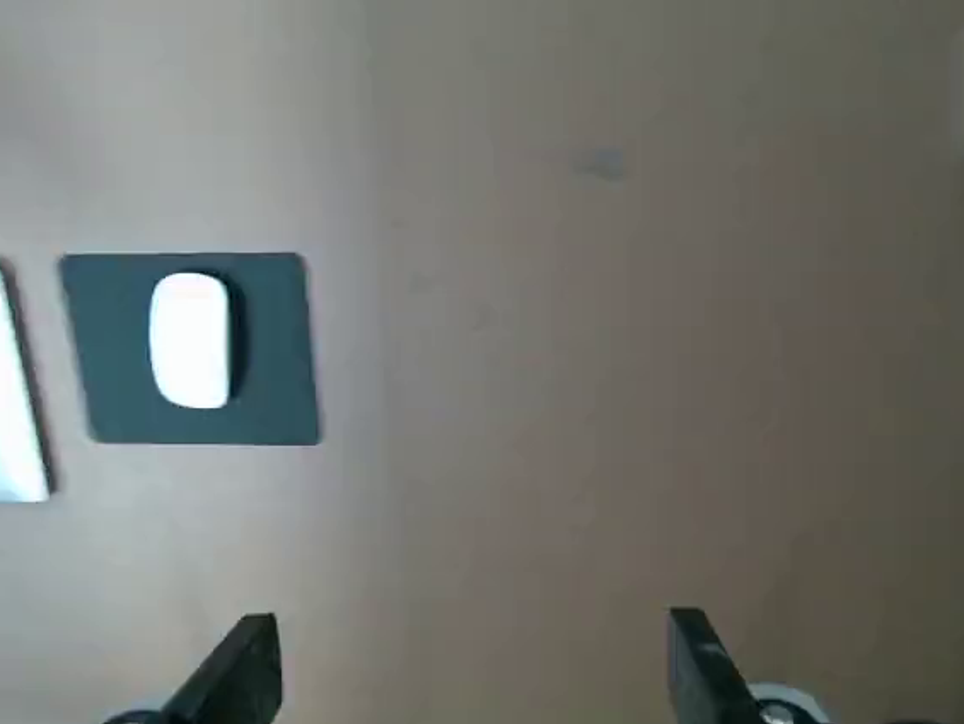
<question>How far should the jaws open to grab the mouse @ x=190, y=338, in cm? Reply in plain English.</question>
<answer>The width of the mouse @ x=190, y=338 is 6.8 centimetres.</answer>
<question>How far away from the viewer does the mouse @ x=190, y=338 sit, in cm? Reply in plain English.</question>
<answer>Relative to the camera, the mouse @ x=190, y=338 sits at a depth of 53.1 centimetres.</answer>
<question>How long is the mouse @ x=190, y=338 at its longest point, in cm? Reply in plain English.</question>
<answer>The longest side of the mouse @ x=190, y=338 is approximately 11.1 centimetres.</answer>
